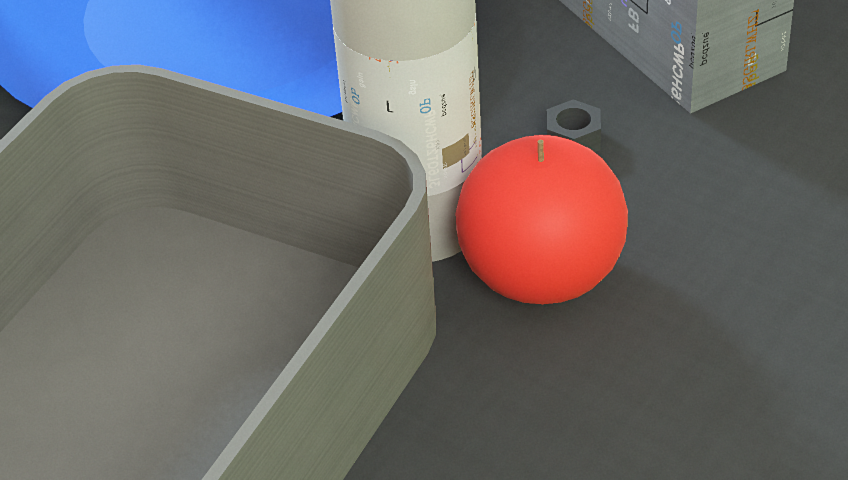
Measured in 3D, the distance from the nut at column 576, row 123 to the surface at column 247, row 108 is 179 millimeters.
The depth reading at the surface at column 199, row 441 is 716 millimeters.
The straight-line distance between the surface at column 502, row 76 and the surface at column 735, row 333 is 206 millimeters.
